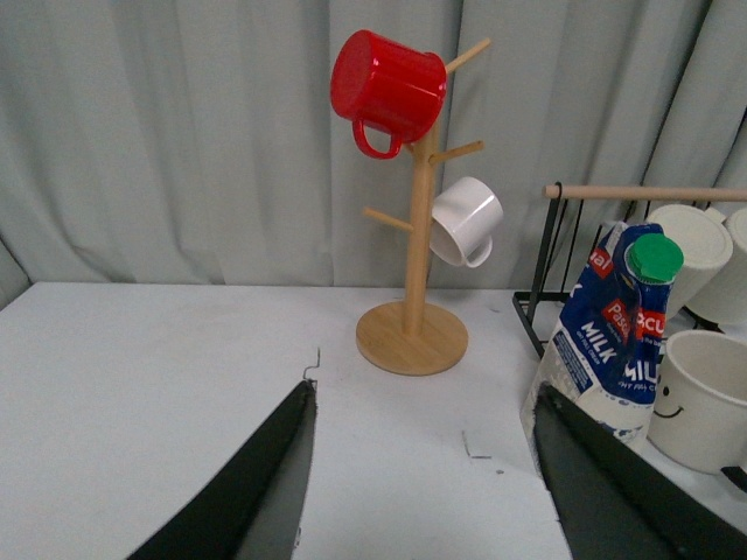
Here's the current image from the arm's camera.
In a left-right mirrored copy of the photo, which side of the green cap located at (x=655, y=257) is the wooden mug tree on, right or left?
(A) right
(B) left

(A) right

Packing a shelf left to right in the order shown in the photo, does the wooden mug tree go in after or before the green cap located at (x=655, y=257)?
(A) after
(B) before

(B) before

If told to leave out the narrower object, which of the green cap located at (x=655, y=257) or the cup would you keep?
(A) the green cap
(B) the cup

(B) the cup

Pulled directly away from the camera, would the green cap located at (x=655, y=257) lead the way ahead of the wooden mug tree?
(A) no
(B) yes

(A) no

